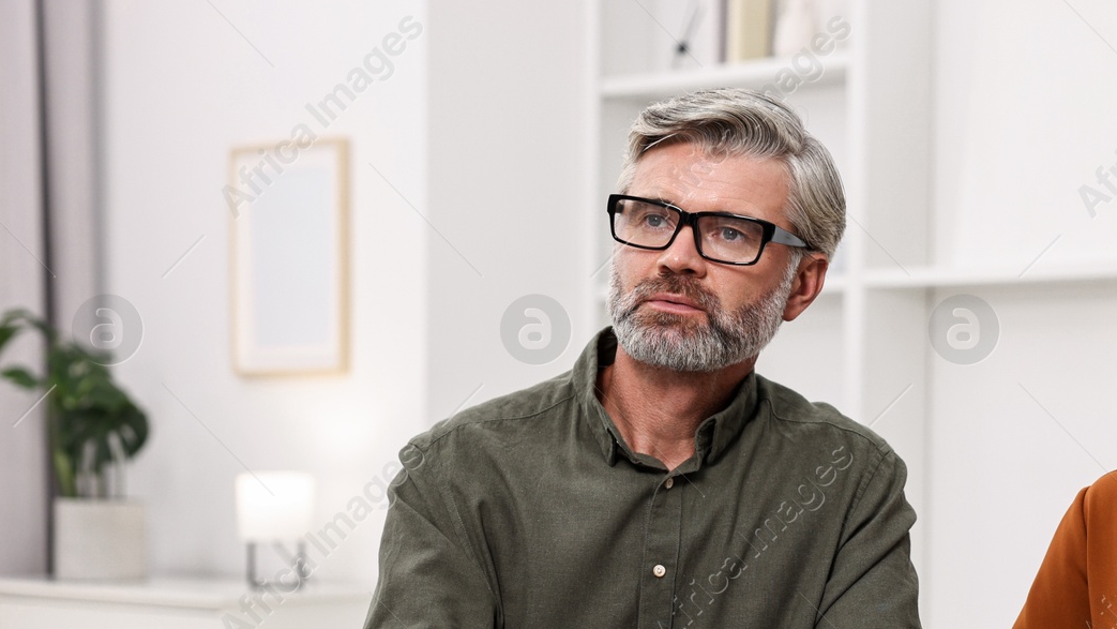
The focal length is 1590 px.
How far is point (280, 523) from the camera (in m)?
3.879
